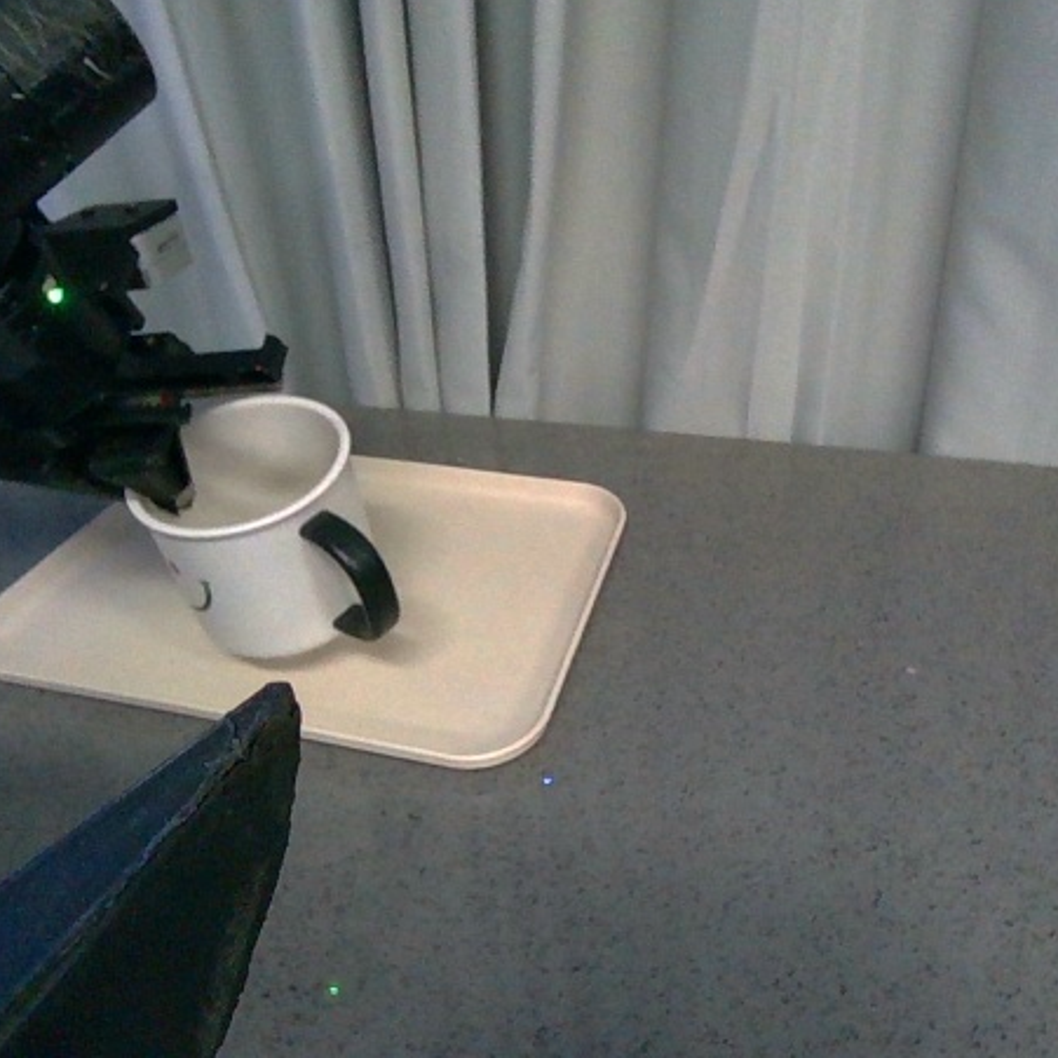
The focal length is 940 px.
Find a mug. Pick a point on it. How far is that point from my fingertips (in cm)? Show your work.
Where the fingertips would meet: pixel (684, 716), depth ≈ 10.0 cm
Mug: pixel (268, 554), depth ≈ 39.4 cm
Forward = object depth - fingertip depth = 39.4 - 10.0 = 29.4 cm
Right of the fingertips ≈ -15.3 cm
Down from the fingertips ≈ -0.2 cm
Total distance = √(forward² + right² + down²) = √(29.4² + (-15.3)² + (-0.2)²) = 33.1 cm
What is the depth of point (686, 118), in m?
0.534
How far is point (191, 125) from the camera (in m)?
0.605
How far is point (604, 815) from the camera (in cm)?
38.4
